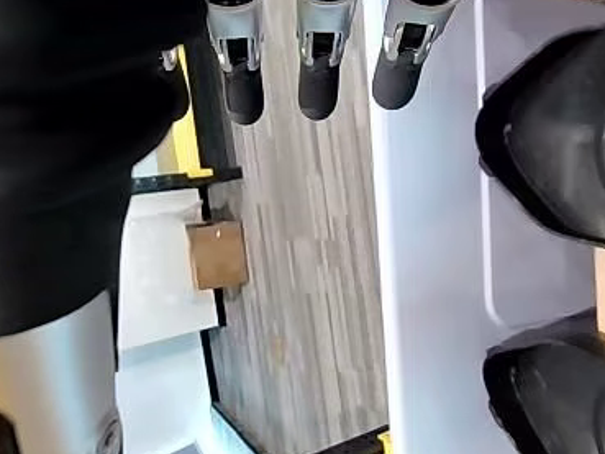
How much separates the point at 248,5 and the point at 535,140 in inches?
8.87

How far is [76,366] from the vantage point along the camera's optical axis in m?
0.068

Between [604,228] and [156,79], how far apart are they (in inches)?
11.01

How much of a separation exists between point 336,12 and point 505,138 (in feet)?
0.714

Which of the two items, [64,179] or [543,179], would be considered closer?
[64,179]

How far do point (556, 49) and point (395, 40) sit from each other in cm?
18.3

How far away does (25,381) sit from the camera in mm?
65

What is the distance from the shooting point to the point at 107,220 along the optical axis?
6.5 centimetres

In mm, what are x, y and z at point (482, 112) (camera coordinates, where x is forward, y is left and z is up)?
(313, -109, 70)

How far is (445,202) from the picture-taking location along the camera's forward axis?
341mm

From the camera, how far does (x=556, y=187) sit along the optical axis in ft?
0.976

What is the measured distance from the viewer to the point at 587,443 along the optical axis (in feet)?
1.068

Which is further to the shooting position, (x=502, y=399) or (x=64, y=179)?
(x=502, y=399)

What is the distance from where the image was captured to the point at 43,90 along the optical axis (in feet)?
0.171

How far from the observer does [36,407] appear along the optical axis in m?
0.067

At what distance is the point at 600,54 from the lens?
26.3 cm

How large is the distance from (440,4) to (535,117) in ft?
0.672

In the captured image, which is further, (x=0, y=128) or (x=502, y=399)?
(x=502, y=399)

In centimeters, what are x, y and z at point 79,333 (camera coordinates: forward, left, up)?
(6.7, 2.8, -1.3)

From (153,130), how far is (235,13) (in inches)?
3.41

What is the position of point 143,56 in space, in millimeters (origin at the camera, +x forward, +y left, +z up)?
(59, 19, 20)
